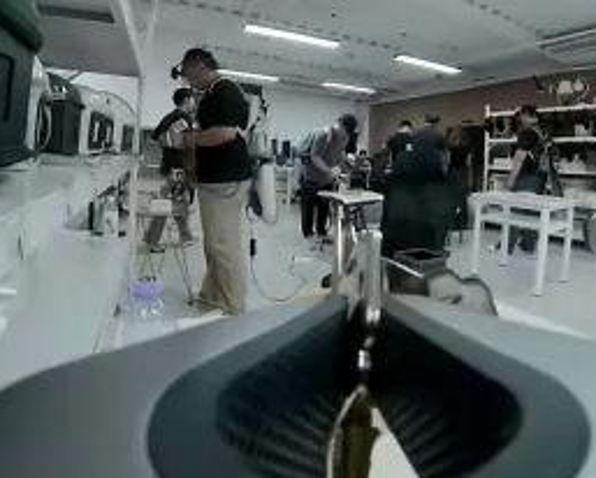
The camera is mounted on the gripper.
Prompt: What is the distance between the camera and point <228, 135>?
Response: Along the camera's viewing axis, point <228, 135> is 1.92 meters out.

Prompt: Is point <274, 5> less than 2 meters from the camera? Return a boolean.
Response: False

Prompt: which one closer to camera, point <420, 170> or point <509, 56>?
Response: For point <420, 170> versus point <509, 56>, closer to the camera is point <420, 170>.

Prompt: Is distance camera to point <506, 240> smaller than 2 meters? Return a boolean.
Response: False

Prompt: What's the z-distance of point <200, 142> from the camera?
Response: In camera coordinates, point <200, 142> has a depth of 1.95 meters.

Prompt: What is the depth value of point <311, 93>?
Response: In this image, the depth of point <311, 93> is roughly 4.73 meters.

